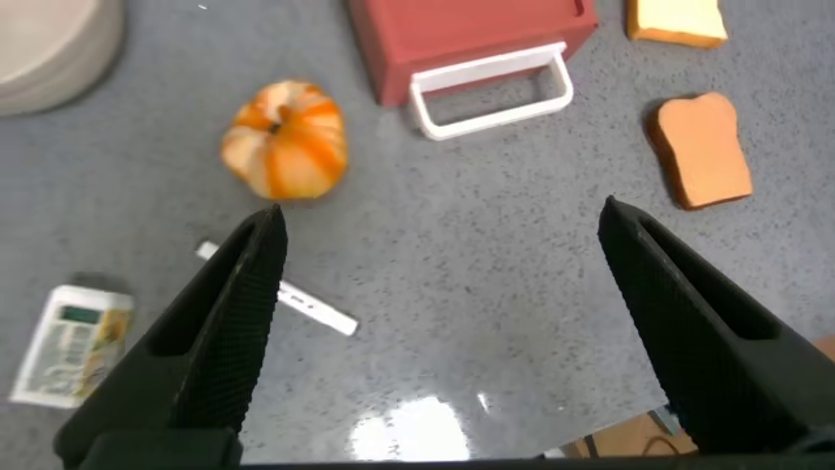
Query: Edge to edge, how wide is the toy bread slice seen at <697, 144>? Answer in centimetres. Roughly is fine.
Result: 8 cm
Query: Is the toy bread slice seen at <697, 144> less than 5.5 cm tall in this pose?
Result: Yes
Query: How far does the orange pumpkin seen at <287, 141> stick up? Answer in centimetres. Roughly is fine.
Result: 5 cm
